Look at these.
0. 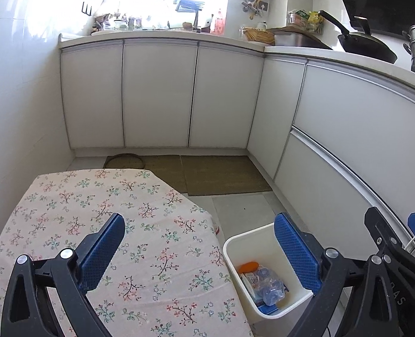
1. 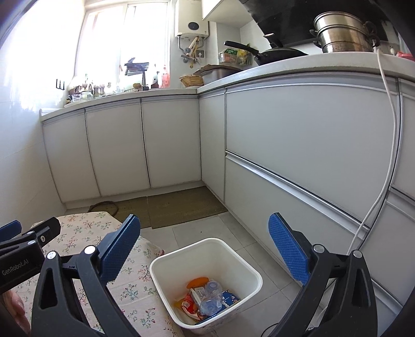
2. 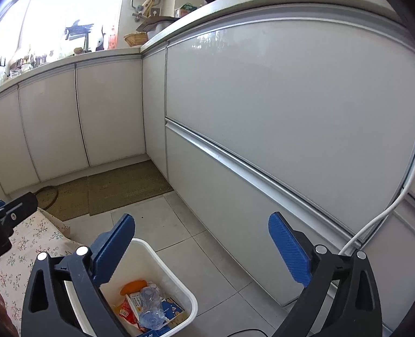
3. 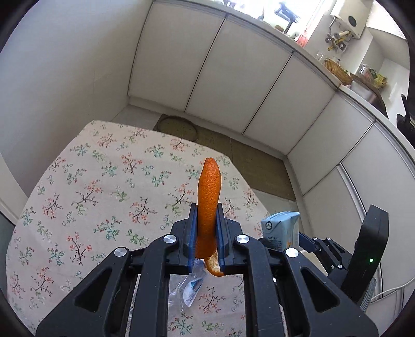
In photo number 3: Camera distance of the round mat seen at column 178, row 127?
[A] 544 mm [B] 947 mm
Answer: [B] 947 mm
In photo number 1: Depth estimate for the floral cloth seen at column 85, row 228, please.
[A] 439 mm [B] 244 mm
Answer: [A] 439 mm
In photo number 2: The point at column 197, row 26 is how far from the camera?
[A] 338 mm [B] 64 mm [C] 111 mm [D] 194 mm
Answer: [A] 338 mm
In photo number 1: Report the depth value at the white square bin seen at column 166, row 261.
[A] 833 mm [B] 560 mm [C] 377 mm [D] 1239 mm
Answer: [C] 377 mm
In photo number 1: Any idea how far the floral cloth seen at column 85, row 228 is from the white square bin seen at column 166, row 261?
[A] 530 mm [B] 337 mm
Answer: [B] 337 mm
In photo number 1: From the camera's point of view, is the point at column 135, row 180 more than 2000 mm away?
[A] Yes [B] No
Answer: [B] No
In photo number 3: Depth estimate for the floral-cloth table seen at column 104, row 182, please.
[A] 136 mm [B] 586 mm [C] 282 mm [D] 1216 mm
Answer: [C] 282 mm
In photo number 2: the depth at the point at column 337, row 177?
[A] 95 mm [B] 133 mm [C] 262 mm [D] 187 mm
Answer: [D] 187 mm
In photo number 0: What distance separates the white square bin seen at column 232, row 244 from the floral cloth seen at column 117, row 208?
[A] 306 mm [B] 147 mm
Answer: [A] 306 mm
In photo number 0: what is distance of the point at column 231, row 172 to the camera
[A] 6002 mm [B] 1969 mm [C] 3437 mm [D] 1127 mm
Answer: [D] 1127 mm
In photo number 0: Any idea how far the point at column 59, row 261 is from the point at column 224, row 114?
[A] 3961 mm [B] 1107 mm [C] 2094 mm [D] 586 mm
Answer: [B] 1107 mm
